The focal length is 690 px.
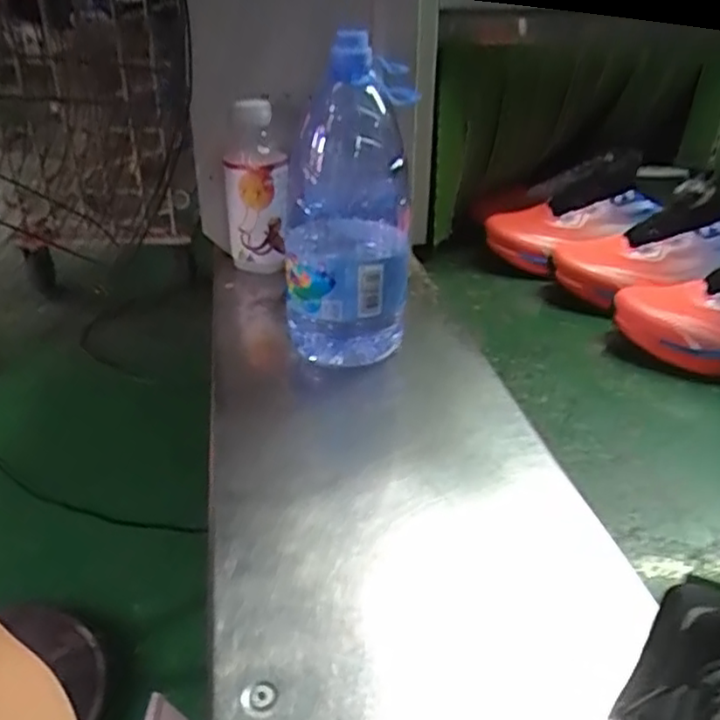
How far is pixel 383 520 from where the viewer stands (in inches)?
16.46

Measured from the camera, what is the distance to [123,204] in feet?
6.969

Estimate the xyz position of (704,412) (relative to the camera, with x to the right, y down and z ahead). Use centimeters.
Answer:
(30.3, 4.7, 60.6)

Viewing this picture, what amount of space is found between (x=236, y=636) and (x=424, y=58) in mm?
569

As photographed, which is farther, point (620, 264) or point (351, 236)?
point (620, 264)

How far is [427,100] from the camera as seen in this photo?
0.708 metres

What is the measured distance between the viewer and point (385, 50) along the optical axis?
63.8 centimetres

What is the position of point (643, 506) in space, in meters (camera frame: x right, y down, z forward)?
(0.200, 0.103, 0.486)

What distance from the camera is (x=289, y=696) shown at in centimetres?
32.8

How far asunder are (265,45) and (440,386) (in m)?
0.437

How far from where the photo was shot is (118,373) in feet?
6.190

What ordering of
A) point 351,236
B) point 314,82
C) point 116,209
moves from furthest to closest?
point 116,209 → point 314,82 → point 351,236

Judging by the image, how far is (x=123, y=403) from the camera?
1851mm

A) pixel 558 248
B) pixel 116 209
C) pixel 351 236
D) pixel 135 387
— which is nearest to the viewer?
pixel 351 236

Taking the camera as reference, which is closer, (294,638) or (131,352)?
(294,638)

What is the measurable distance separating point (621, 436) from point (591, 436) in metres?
0.033

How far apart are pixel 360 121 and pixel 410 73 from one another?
0.353 feet

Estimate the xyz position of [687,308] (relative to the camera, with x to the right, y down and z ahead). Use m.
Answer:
(0.304, -0.048, 0.638)

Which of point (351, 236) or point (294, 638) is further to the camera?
point (351, 236)

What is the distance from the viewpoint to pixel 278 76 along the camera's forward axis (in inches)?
29.11

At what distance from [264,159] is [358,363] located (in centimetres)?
25.3

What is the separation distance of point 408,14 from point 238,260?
0.299 meters

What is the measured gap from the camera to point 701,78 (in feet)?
2.487
